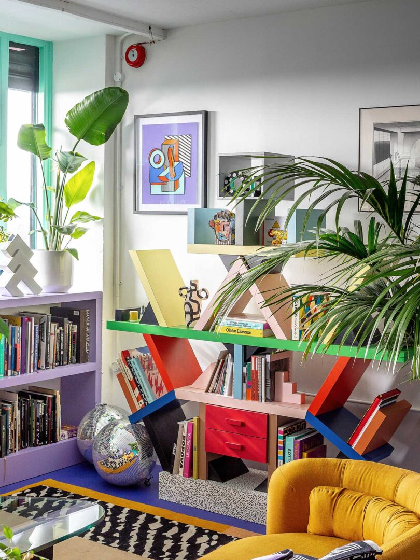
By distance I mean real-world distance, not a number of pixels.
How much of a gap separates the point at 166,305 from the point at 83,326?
2.78 ft

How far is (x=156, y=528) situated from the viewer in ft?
11.1

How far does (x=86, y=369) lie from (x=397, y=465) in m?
1.95

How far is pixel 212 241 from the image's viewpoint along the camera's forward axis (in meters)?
3.63

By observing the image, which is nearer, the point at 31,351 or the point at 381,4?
the point at 381,4

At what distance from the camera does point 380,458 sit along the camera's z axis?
10.7 feet

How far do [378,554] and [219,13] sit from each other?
2934 mm

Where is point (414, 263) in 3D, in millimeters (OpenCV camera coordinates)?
(679, -54, 2393)

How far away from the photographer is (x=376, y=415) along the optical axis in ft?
10.5

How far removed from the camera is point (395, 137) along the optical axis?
3.46 m

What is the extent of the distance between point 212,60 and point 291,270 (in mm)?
1297

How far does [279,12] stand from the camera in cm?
379

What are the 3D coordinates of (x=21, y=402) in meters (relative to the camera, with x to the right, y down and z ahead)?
(-1.10, 0.71, 4.19)

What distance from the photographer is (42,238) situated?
4703mm

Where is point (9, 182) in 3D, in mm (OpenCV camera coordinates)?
(-1264, -617, 4535)

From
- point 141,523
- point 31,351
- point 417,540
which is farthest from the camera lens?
point 31,351

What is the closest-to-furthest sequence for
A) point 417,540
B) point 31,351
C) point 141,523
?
1. point 417,540
2. point 141,523
3. point 31,351

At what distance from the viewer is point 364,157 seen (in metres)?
3.57

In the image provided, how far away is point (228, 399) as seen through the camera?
363 cm

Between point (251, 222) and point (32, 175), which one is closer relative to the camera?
point (251, 222)

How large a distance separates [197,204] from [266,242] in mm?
803

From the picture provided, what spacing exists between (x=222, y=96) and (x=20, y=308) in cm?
174

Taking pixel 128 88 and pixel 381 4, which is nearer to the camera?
pixel 381 4
